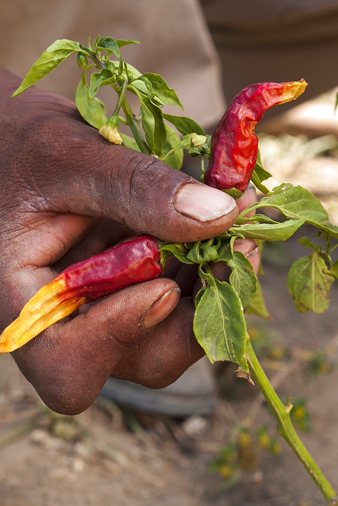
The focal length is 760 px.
From this photo, how wide is the green leaf near 220,323 in meters? -> roughly 0.014 meters
Give me the range from the camera to the red chili pepper near 243,134. In meters, please. -> roughly 0.210 meters
What's the depth of the green leaf near 220,323 in this frame in meters? -> roughly 0.205 meters
